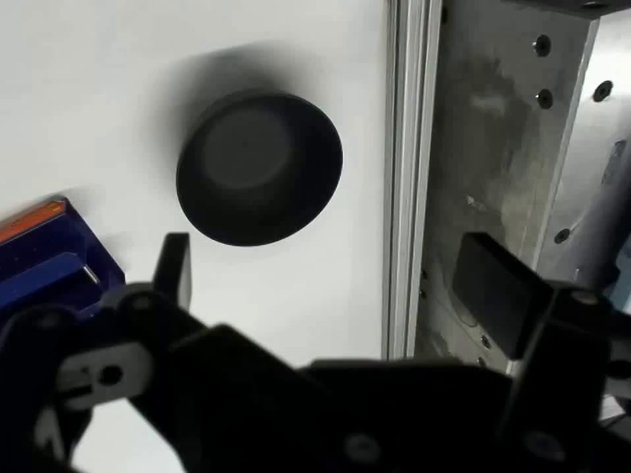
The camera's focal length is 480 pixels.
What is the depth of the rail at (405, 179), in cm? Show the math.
Physical size ≈ 4.7 cm
Endpoints: (384, 179), (428, 179)
Size in the image = 428 - 384 = 44 px
Depth = focal length · physical size / size in the image = 480 · 4.7 / 44 = 51.3 cm
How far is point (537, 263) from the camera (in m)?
0.440
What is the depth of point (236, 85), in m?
0.464
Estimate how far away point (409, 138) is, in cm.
50.9
